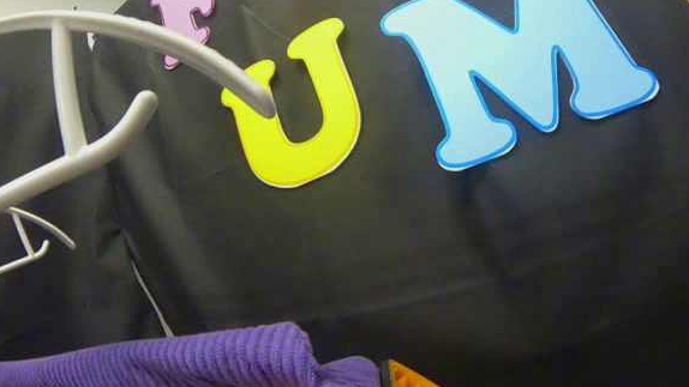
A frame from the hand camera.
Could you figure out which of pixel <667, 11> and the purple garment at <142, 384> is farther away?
The farther one is pixel <667, 11>.
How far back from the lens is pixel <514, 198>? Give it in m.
Somewhere near 0.47 m.
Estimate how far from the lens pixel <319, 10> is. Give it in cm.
Approximately 66 cm.
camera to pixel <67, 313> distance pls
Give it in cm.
It's 72 cm away.
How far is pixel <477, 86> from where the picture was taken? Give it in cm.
It's 50 cm away.
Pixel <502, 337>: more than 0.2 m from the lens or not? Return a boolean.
True
